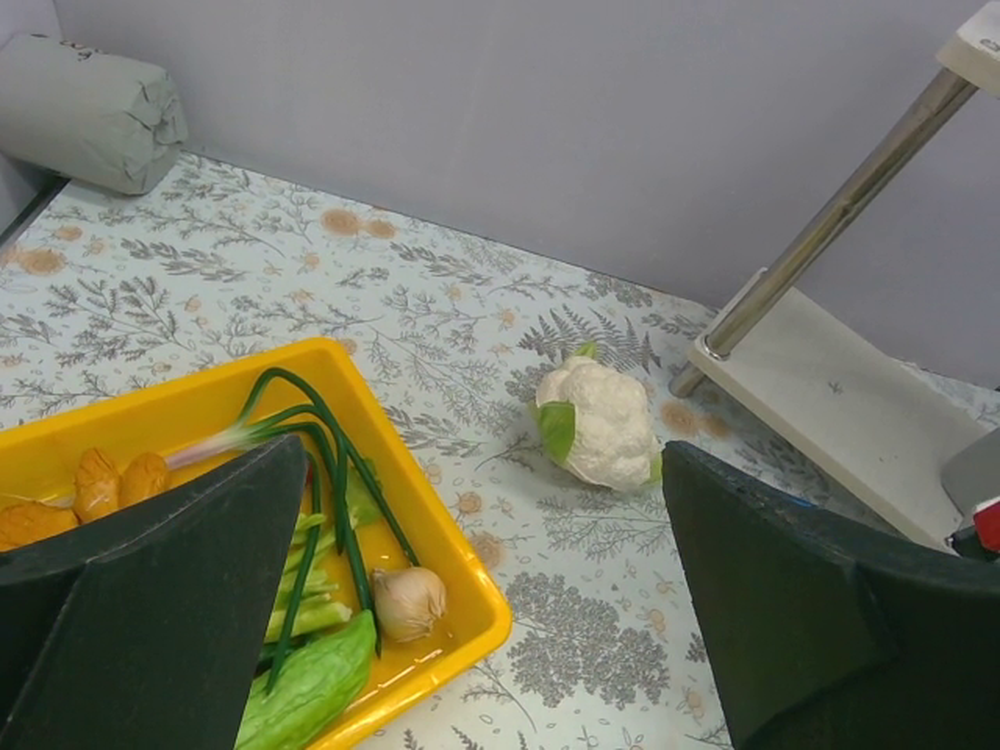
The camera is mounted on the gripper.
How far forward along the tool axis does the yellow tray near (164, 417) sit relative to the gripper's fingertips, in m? 0.15 meters
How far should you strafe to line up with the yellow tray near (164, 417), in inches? left: 8 inches
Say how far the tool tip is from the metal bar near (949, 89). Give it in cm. 40 centimeters
